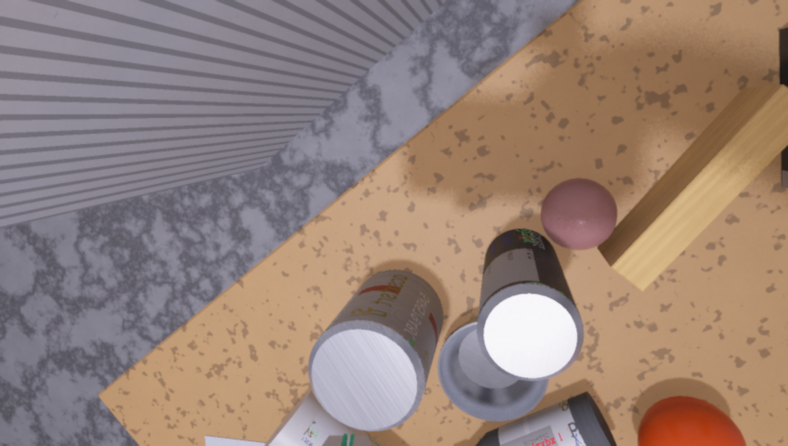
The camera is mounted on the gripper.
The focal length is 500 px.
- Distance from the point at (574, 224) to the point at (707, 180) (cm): 7.8
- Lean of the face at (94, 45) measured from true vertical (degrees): 0
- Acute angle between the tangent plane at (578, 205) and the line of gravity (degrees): 65
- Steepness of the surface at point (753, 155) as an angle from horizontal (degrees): 0
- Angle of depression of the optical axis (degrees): 73
